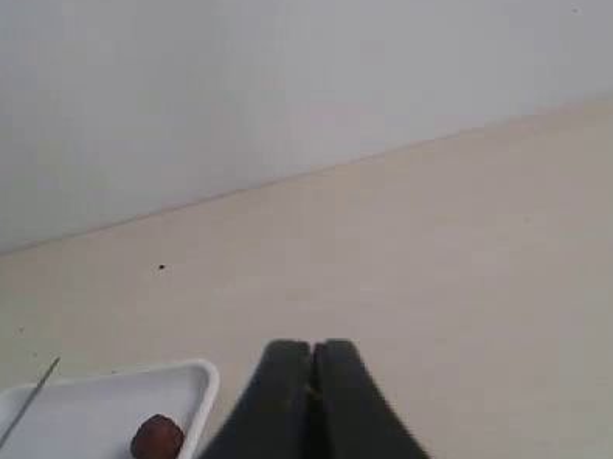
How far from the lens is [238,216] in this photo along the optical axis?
69.1 centimetres

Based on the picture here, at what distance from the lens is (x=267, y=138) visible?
0.703m

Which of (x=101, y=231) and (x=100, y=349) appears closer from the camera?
(x=100, y=349)

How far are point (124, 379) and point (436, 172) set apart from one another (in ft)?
0.978

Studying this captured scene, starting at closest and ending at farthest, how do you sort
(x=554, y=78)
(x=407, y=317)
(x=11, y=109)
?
(x=407, y=317) < (x=554, y=78) < (x=11, y=109)

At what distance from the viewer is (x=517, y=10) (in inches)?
24.36

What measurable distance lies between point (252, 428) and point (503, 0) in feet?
1.934

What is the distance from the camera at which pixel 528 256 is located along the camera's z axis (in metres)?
0.495

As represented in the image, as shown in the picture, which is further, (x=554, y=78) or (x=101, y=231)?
(x=101, y=231)

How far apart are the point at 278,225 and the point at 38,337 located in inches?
8.35

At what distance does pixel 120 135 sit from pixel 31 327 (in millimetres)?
193

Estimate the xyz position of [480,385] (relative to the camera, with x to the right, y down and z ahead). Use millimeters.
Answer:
(92, 82, 411)

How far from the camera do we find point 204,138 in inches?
27.94

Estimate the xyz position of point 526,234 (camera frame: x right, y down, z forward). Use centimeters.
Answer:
(14.8, 0.3, 51.6)

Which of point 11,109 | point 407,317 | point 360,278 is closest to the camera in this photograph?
point 407,317

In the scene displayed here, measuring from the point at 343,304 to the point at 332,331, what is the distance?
0.027m

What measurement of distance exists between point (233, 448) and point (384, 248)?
0.479m

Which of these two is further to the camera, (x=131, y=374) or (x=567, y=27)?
(x=567, y=27)

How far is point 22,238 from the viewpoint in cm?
79.3

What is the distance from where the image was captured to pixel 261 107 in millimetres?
687

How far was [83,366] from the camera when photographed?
1.829 feet

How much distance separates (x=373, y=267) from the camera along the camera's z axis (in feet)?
1.780

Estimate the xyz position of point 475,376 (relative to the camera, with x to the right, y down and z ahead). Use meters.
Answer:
(0.091, 0.079, 0.418)
